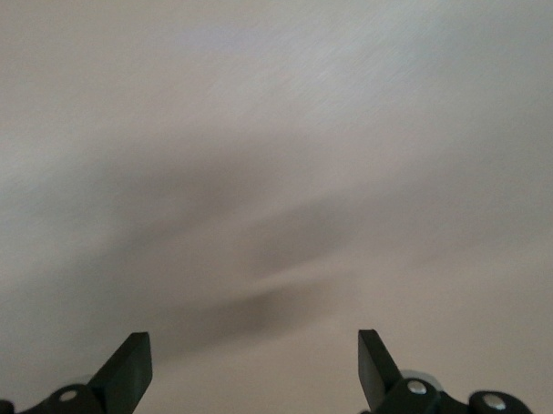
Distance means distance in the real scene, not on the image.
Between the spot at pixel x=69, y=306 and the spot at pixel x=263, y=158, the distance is 6.0 inches.
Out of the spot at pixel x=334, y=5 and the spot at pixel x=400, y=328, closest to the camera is the spot at pixel x=334, y=5.
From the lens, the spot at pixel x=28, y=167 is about 7.9 inches away.
